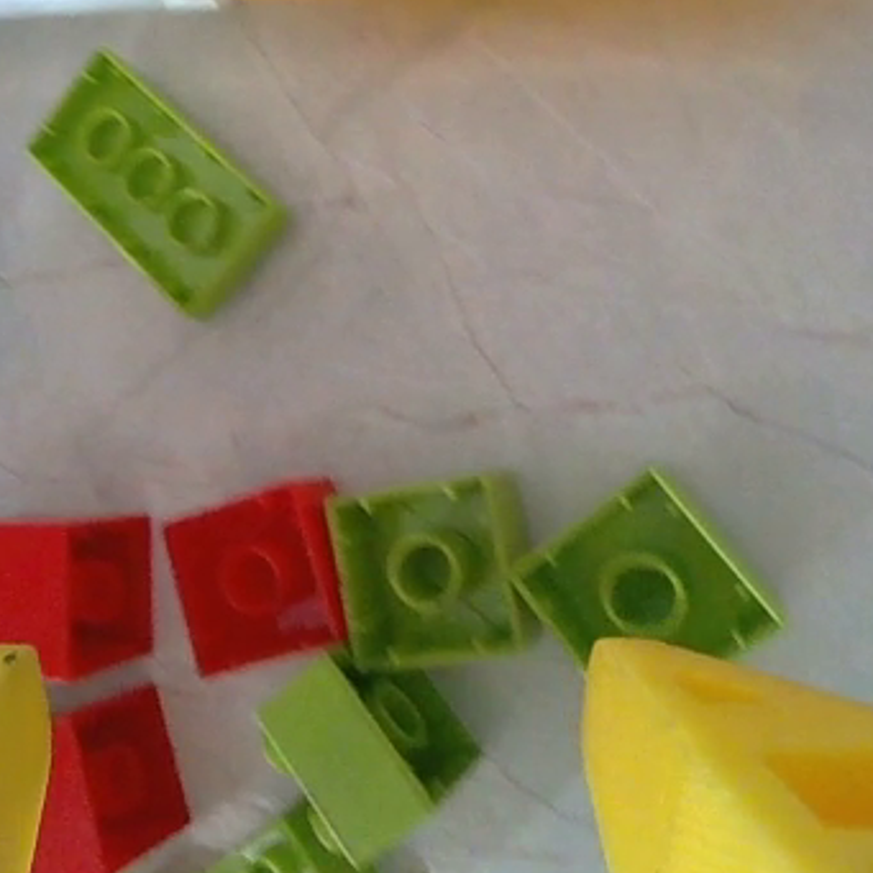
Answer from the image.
- An instruction says 'move ___ from the red lego @ <60, 587> to reach the studded lime brick @ <195, 224>' in the camera's view. Which word would make it wrong, left or right?
= left
- Always grabbing the rightmost remaining item in view, which of the red lego @ <60, 587> or the studded lime brick @ <195, 224> gets picked second?
= the red lego
- If the square lime brick @ <646, 569> were pushed to the right in the image, would it end up nearer the photo's centre?
= no
